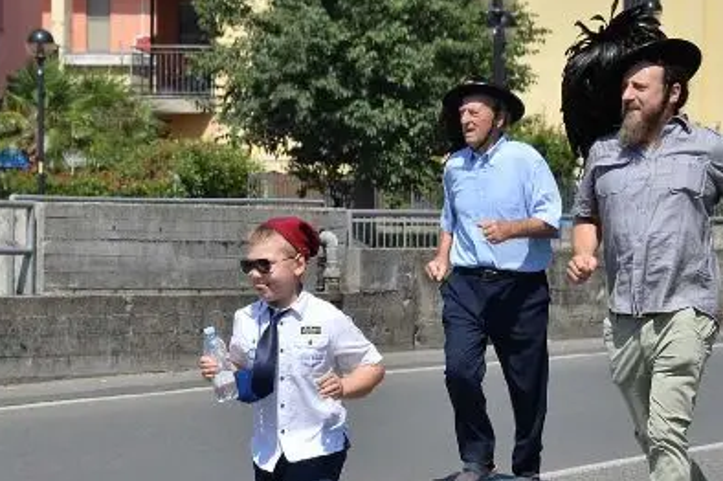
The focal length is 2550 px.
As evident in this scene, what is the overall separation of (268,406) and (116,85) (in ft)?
176

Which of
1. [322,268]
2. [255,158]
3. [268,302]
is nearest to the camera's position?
[268,302]

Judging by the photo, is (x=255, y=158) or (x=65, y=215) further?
(x=255, y=158)

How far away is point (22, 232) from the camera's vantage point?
1885cm

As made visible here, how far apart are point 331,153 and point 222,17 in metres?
3.04

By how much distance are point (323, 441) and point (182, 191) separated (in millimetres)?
33055

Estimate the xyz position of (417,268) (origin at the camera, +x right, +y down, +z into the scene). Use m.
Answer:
(0.50, 0.26, 22.89)

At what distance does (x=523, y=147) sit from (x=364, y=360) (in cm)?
470

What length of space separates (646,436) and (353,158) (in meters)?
35.1

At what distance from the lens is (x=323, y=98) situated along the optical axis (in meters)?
43.2

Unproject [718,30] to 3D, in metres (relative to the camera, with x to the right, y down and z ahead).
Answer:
(7.91, -4.65, 57.05)

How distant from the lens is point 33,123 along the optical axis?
61.5 metres

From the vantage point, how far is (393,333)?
73.6ft

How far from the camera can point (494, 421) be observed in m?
16.0

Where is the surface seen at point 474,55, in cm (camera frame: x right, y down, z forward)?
(188, -308, 4282)

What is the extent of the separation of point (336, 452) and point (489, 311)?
4.44m

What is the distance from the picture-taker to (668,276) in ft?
28.8

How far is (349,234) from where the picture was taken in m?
22.5

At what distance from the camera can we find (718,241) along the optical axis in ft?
97.9

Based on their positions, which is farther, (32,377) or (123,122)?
(123,122)

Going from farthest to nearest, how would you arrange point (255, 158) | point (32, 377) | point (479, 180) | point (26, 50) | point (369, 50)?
point (26, 50) → point (255, 158) → point (369, 50) → point (32, 377) → point (479, 180)

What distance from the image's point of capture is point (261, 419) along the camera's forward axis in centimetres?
766
